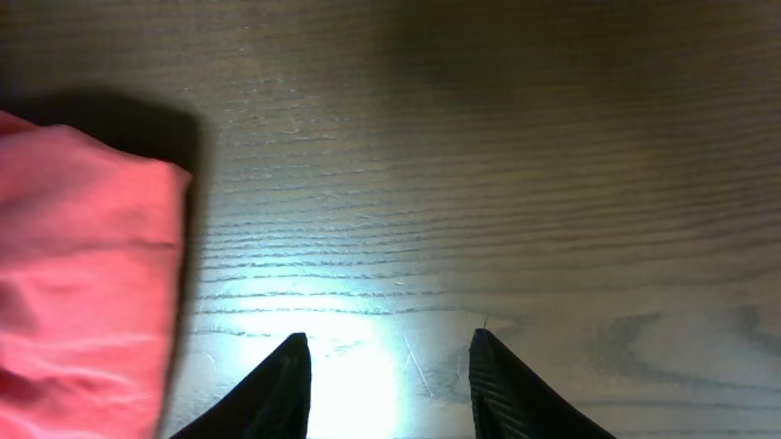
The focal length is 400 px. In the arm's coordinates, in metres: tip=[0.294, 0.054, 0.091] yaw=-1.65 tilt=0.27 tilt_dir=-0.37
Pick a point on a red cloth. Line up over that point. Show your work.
Red cloth: at (90, 196)
Going straight down, the gripper lands at: (371, 252)
Gap right in the picture ~ -0.118 m
Gap up in the picture ~ 0.031 m
Picture right, in the arm's axes = (cos(yaw), sin(yaw)) = (cos(-1.65), sin(-1.65)) = (-0.079, -0.997)
Picture up, in the arm's axes = (-sin(yaw), cos(yaw)) = (0.997, -0.079)
Move = gap right * picture right + gap up * picture up = -0.118 * (-0.079, -0.997) + 0.031 * (0.997, -0.079) = (0.040, 0.115) m
New position = tip + move = (0.294, 0.054) + (0.040, 0.115) = (0.334, 0.169) m
Distance to move = sqrt(0.040**2 + 0.115**2) = 0.122 m
Lined up already (within 0.02 m)? 0.122 >= 0.02, so no
